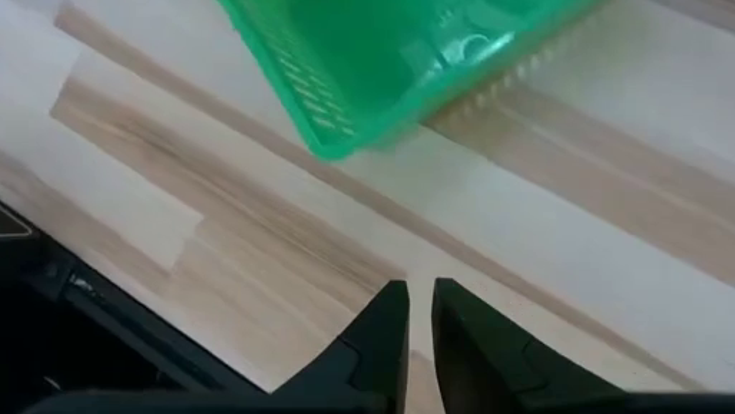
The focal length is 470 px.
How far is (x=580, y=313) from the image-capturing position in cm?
18.5

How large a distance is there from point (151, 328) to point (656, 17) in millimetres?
264

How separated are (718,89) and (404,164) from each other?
12.8cm

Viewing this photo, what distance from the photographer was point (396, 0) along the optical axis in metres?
0.216

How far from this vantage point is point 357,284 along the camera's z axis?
0.678ft

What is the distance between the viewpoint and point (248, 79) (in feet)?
0.750

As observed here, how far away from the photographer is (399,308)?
87 mm

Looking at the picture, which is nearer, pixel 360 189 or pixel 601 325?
pixel 601 325

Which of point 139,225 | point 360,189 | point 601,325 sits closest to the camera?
point 601,325

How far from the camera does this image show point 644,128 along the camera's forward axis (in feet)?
0.619

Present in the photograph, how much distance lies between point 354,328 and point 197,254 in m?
0.166

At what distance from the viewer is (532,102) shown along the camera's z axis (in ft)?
0.652

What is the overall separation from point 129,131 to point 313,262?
118mm

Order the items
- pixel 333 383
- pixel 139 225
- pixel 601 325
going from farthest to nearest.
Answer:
1. pixel 139 225
2. pixel 601 325
3. pixel 333 383

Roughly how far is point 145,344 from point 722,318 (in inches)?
9.81

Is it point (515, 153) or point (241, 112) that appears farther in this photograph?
point (241, 112)

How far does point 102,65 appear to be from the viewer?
24.7cm

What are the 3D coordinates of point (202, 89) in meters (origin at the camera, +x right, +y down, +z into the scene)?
(-0.081, -0.058, 0.233)

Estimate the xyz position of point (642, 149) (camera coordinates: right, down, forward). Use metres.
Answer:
(0.111, -0.023, 0.188)

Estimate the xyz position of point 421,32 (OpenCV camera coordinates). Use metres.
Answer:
(0.024, -0.078, 0.212)

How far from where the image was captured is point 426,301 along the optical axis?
19.9 centimetres

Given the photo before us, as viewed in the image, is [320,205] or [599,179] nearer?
[599,179]

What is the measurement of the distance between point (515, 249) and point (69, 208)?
0.724 ft
